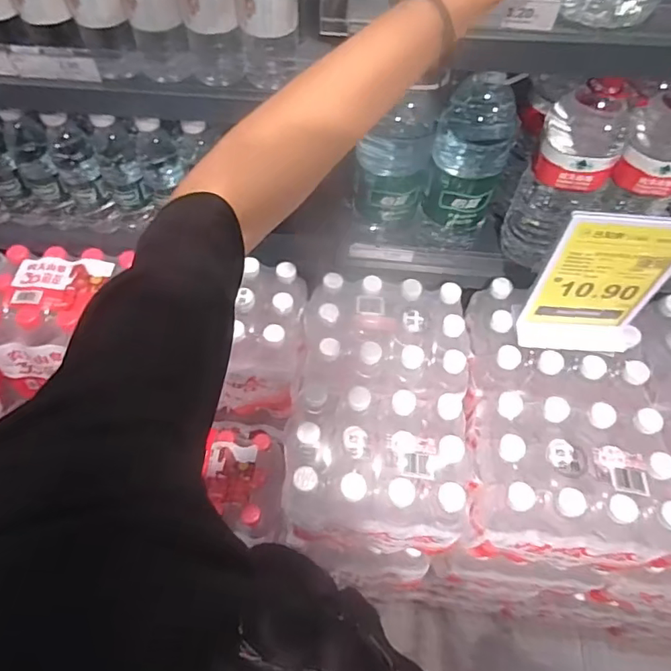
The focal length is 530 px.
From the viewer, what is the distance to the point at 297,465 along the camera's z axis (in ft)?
2.276

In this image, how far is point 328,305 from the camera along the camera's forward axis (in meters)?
0.795

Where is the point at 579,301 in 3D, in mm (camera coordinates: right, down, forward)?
(329, -48, 718)

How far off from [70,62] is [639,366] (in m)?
0.828

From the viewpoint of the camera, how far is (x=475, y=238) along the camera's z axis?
850mm

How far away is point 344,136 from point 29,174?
0.651 metres

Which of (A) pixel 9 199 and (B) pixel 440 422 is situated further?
(A) pixel 9 199

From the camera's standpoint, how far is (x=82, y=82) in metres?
0.598

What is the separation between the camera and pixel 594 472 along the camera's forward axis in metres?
0.677

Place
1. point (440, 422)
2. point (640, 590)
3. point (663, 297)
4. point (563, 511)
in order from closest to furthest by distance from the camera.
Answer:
point (563, 511) < point (440, 422) < point (663, 297) < point (640, 590)

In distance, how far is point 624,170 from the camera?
67.6 cm

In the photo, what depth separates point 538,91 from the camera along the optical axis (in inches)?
28.34

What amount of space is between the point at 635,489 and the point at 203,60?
73.6 centimetres

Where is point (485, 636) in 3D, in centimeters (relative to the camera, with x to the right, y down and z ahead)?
(39.7, 79.3, 146.9)

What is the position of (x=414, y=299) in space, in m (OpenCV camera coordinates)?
(0.122, -0.058, 0.819)

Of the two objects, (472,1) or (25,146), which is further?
(25,146)

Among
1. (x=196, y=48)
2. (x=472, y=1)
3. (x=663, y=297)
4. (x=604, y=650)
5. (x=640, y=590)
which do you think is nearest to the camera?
(x=472, y=1)

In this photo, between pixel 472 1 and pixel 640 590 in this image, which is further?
pixel 640 590

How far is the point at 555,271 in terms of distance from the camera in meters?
0.669

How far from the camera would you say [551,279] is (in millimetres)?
684

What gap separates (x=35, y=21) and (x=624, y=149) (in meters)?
0.718

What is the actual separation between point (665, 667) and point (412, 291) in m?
1.190

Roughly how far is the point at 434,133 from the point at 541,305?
27.4 centimetres
